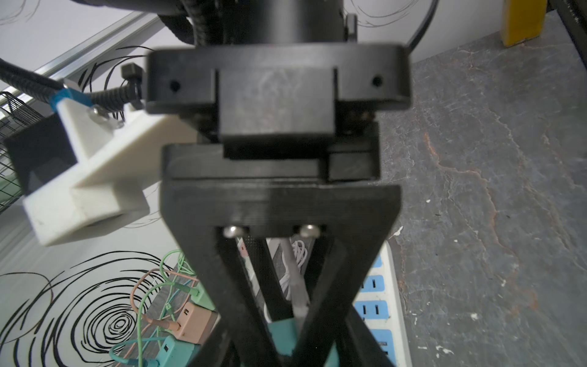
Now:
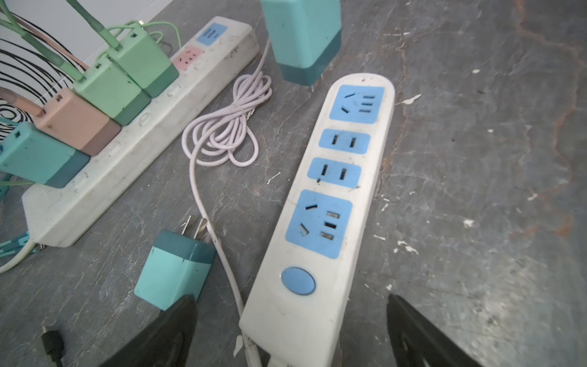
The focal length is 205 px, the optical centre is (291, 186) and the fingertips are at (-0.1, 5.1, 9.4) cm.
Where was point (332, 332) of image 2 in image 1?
out of view
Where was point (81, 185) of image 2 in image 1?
out of view
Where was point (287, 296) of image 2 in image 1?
out of view
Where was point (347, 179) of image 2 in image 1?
[381, 313]
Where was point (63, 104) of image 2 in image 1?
[189, 316]
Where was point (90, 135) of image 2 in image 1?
[202, 330]
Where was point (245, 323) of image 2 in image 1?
out of view
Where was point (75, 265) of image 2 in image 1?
out of view
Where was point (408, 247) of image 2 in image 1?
[445, 350]
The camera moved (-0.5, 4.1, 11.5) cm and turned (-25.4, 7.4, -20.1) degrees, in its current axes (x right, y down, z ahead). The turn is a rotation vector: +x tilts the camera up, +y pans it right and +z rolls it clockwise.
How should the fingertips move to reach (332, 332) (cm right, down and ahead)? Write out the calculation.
Same point in image 1: out of view, so can't triangulate
Estimated depth ≈ 10.1 cm
Right of the camera ≈ 2.0 cm
Down from the camera ≈ 6.7 cm
From the fingertips = (right, down, depth) − fingertips = (2.0, 6.7, 10.1) − (-0.1, 5.1, 9.4) = (2.1, 1.6, 0.7) cm
Between the fingers? maybe
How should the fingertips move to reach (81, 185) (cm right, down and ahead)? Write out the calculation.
Same point in image 1: out of view, so can't triangulate
Estimated depth ≈ 20.0 cm
Right of the camera = (x − centre x) × depth ÷ focal length = (81 − 291) × 20.0 ÷ 205 = -20.5 cm
Down from the camera = (y − centre y) × depth ÷ focal length = (185 − 186) × 20.0 ÷ 205 = -0.1 cm
From the fingertips = (right, down, depth) − fingertips = (-20.5, -0.1, 20.0) − (-0.1, 5.1, 9.4) = (-20.4, -5.2, 10.6) cm
Between the fingers? no
